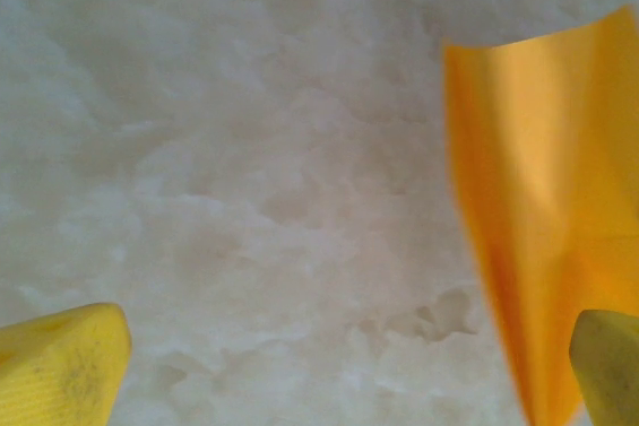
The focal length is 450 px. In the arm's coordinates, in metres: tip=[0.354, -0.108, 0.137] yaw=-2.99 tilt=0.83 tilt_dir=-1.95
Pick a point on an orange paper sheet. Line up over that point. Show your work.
Orange paper sheet: at (563, 132)
Where the gripper would land: (214, 299)
Offset right in the image: about 0.118 m
Offset up in the image: about 0.070 m
Image right, in the arm's axes = (cos(yaw), sin(yaw)) = (cos(-2.99), sin(-2.99)) = (-0.989, -0.151)
Image up, in the arm's axes = (-sin(yaw), cos(yaw)) = (0.151, -0.989)
Move = offset right * image right + offset up * image up = 0.118 * (-0.989, -0.151) + 0.070 * (0.151, -0.989) = (-0.106, -0.087) m
Target = tip + move = (0.354, -0.108) + (-0.106, -0.087) = (0.248, -0.195) m
Distance to move = sqrt((-0.106)^2 + (-0.087)^2) = 0.137 m
Already lined up (within 0.02 m)? 0.137 >= 0.02, so no
